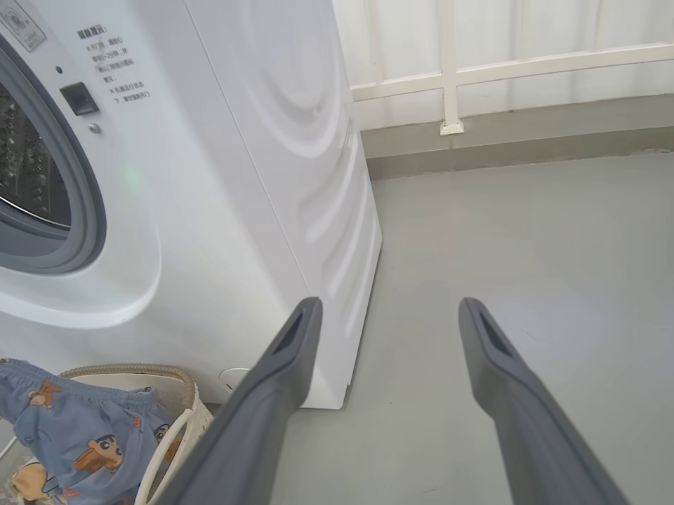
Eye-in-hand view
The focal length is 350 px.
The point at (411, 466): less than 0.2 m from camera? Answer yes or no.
no
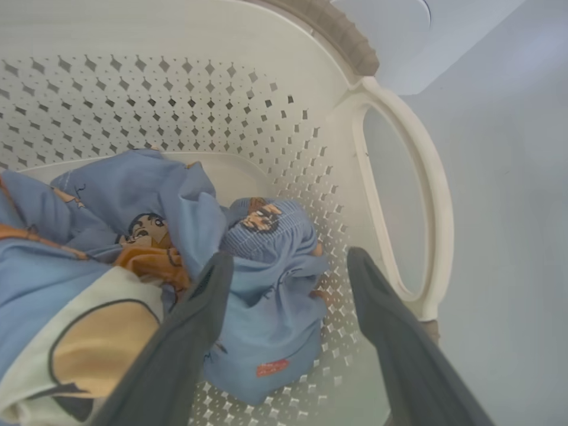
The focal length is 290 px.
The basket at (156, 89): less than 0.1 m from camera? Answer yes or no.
no
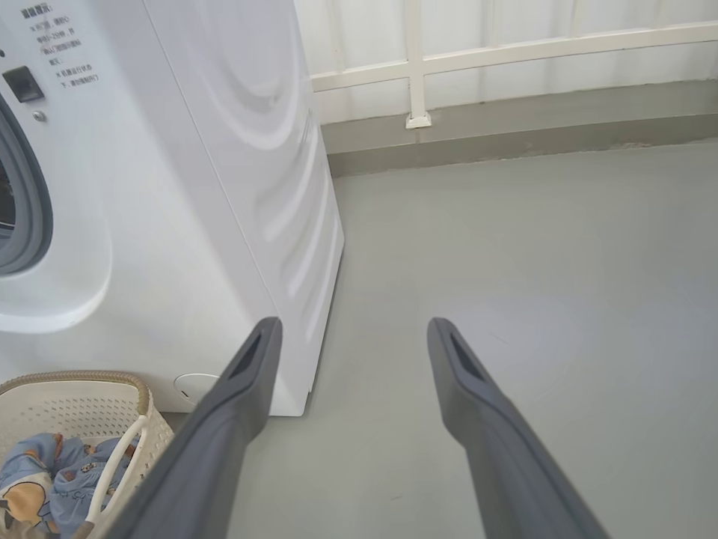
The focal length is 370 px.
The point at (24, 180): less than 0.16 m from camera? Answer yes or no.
no
